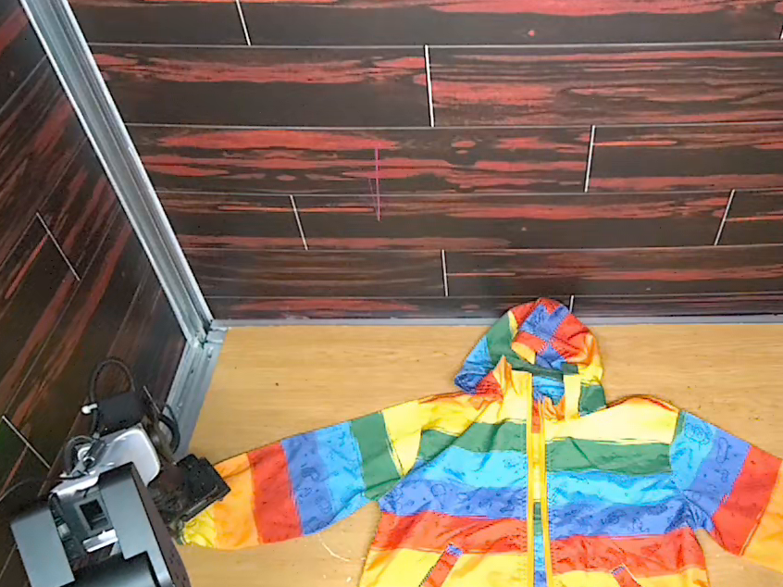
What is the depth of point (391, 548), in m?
0.934
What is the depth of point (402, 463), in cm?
103.3
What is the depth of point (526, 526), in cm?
96.7
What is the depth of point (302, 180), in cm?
101.4
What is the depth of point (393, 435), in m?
1.067
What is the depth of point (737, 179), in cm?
102.1
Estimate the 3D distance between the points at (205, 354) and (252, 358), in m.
0.101
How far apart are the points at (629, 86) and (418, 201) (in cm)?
34.9
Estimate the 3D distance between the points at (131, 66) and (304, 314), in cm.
48.3
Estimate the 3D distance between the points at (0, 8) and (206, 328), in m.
0.563
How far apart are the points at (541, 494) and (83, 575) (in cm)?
61.5
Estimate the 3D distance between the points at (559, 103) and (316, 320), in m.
0.590
